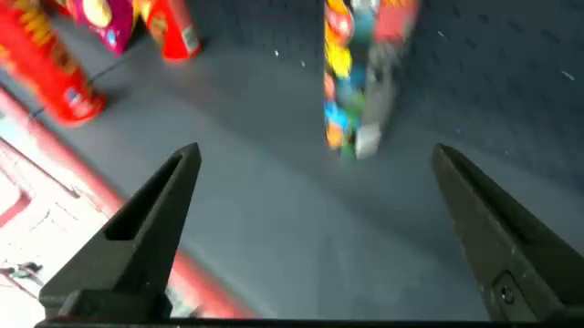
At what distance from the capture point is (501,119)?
1.049ft

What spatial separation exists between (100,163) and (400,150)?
35.7 cm

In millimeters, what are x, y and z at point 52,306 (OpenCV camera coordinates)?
(-52, 31, 65)

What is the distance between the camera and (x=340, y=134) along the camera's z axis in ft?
1.069

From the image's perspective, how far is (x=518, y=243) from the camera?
7.7 centimetres

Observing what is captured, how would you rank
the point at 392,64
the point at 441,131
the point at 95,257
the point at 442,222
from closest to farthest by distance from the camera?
the point at 95,257, the point at 392,64, the point at 442,222, the point at 441,131

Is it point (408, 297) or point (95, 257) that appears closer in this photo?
point (95, 257)

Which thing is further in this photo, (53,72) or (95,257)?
(53,72)

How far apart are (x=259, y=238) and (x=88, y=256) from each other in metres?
0.231

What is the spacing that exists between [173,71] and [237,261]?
32.6 centimetres

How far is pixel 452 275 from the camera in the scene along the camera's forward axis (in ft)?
0.895

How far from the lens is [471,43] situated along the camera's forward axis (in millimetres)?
295

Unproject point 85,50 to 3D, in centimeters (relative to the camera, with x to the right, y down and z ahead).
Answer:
(-36.0, -19.8, 52.2)

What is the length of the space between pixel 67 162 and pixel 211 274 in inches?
9.38

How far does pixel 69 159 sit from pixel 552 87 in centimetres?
51.8

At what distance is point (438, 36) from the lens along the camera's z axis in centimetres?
31.0

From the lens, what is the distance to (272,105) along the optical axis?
16.45 inches

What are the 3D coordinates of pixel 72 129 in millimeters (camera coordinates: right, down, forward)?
(-288, -46, 394)

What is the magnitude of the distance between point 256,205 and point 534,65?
29.2cm

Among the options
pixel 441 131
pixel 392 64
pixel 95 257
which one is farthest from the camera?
pixel 441 131

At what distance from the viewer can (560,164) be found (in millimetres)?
310

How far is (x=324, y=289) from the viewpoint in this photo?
0.268m

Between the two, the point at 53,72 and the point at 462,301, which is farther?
the point at 53,72
